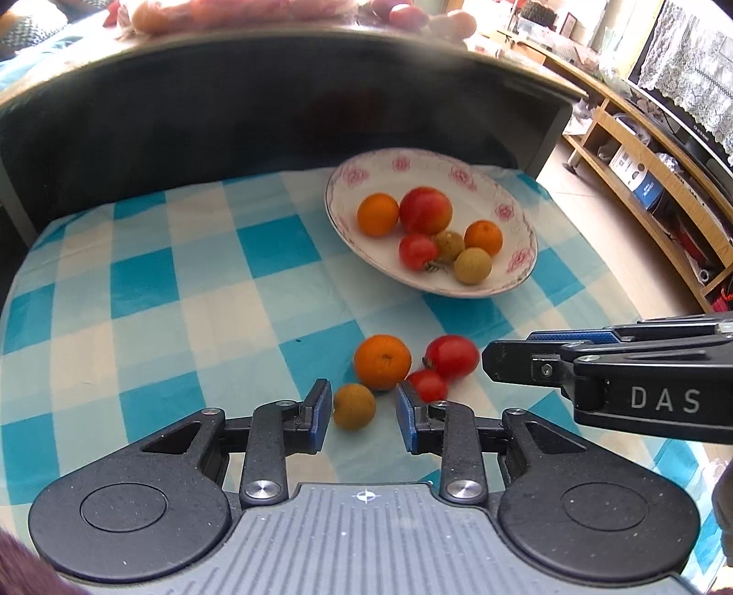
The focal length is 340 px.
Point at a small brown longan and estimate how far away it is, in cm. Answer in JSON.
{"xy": [353, 406], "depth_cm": 18.0}
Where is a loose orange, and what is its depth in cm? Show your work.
Position in the image: (383, 362)
Opposite edges: (359, 381), (403, 342)
Size in the image = sqrt((403 - 359)^2 + (381 - 342)^2) = 59 px
Physical size: about 3.4 cm
Depth = focal length * physical size / size in the image = 340 * 3.4 / 59 = 19.6 cm
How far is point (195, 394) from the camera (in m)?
0.183
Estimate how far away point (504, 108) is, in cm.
30.7
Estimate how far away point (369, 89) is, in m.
0.256
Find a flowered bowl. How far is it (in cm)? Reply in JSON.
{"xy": [367, 172], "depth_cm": 29.9}
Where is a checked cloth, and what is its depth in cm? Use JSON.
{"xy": [151, 284], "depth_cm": 21.7}
